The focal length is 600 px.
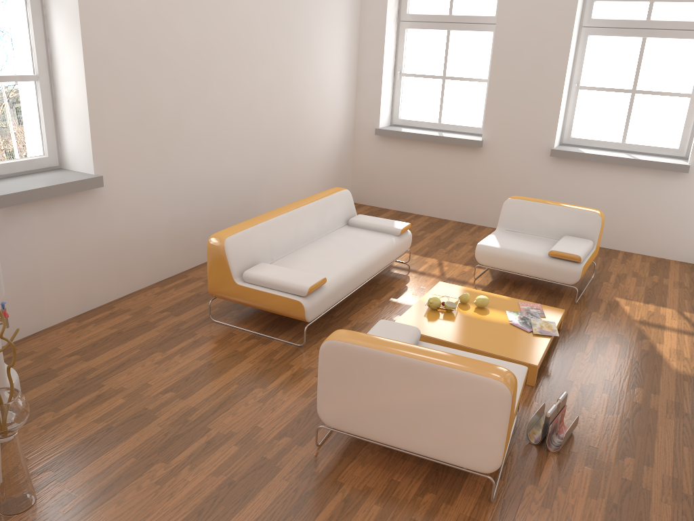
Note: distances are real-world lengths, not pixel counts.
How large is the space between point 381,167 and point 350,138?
543mm

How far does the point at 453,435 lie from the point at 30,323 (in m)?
2.97

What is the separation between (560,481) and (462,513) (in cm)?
58

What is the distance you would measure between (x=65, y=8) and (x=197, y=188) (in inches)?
68.6

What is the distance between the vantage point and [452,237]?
21.9 ft

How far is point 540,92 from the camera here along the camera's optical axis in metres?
6.46

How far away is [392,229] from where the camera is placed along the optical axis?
5430 mm

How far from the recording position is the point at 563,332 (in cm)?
451

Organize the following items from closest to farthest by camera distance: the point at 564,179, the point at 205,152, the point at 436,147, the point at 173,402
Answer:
the point at 173,402 → the point at 205,152 → the point at 564,179 → the point at 436,147

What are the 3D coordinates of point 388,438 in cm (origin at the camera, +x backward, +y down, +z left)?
(-285, 84, -19)

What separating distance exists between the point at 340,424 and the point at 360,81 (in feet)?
17.7

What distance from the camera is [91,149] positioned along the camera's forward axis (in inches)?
166

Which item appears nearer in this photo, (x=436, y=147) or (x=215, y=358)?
(x=215, y=358)

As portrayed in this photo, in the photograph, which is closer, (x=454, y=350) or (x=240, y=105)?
(x=454, y=350)

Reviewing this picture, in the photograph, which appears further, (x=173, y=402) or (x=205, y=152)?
(x=205, y=152)

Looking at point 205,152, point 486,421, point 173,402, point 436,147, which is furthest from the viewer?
point 436,147

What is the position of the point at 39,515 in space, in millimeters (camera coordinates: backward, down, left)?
(-2562, 1088, 1310)

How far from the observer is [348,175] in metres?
7.73

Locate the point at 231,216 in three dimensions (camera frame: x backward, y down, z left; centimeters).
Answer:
(-576, -43, 111)

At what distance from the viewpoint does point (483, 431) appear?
2631 mm

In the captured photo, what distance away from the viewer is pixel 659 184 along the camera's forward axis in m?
6.16

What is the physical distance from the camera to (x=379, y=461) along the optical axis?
3.01 m

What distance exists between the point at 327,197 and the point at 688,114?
3.85m
